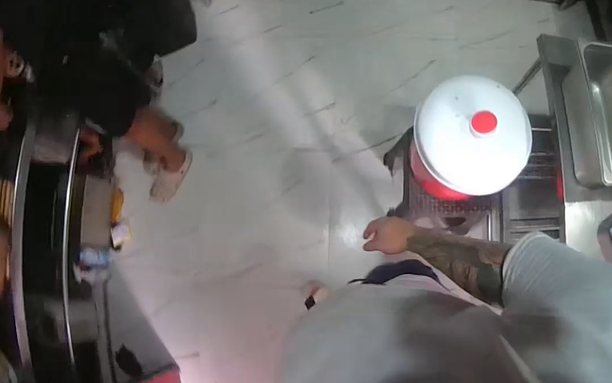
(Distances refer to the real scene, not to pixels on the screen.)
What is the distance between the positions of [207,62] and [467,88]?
1.387 meters

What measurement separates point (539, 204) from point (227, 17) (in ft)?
5.959

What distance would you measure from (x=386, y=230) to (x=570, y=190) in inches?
16.45

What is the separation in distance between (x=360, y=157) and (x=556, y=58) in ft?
3.075

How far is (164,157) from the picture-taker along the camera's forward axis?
1.596 m

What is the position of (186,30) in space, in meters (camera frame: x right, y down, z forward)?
(-0.695, -0.822, 1.689)

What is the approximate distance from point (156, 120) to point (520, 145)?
1.608 meters

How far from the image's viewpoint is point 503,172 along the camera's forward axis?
653 mm

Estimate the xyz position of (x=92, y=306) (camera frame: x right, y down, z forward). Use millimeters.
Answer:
(-1197, 660, 1584)

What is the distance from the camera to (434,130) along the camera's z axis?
0.676 m

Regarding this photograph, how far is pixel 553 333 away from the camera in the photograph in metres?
0.180

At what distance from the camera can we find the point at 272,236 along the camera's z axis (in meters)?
1.519

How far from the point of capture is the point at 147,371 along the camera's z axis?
1497mm

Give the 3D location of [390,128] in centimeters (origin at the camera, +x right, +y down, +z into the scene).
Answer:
(37.3, -27.7, 149.9)

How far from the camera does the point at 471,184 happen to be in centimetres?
66.5

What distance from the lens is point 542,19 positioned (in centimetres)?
146.3

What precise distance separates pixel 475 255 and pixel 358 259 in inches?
39.55

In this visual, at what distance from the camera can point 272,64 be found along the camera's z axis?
1.642 meters
